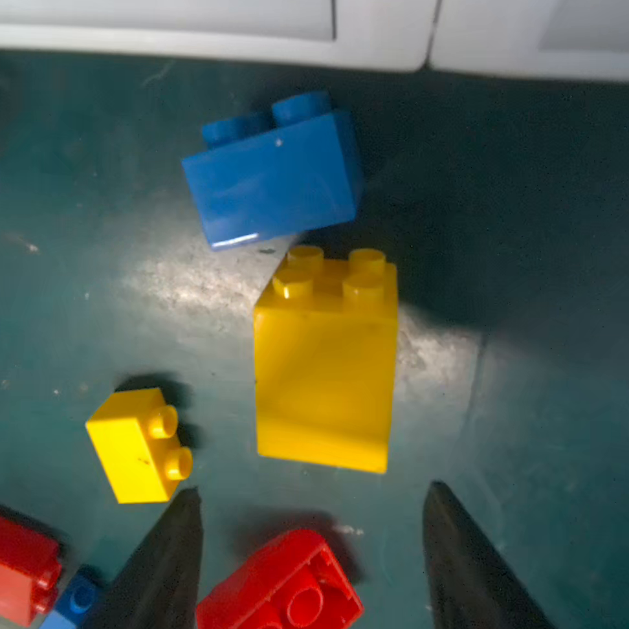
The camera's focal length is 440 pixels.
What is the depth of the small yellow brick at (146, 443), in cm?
14.5
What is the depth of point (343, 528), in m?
0.15
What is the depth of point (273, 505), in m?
0.16
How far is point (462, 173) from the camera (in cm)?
10.9
